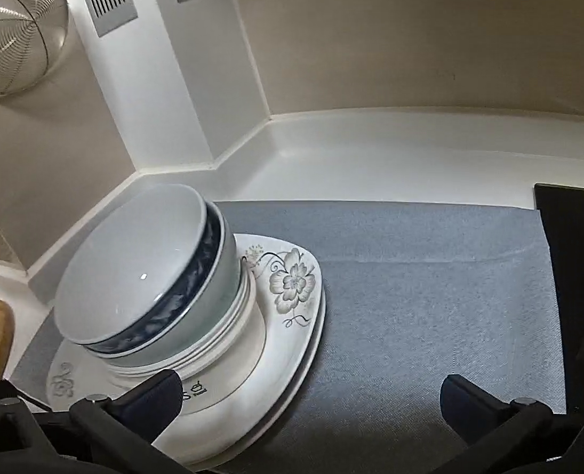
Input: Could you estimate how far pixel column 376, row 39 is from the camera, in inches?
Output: Maybe 18.5 inches.
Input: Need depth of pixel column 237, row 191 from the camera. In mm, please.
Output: I'd estimate 531 millimetres.
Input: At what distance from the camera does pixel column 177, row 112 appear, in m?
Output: Close to 0.474 metres.
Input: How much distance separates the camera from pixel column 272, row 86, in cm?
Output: About 57.0 centimetres.
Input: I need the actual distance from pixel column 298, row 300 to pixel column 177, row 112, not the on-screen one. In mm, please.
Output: Best guess: 318 millimetres.
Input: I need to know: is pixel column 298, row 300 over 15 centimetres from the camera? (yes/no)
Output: Yes.
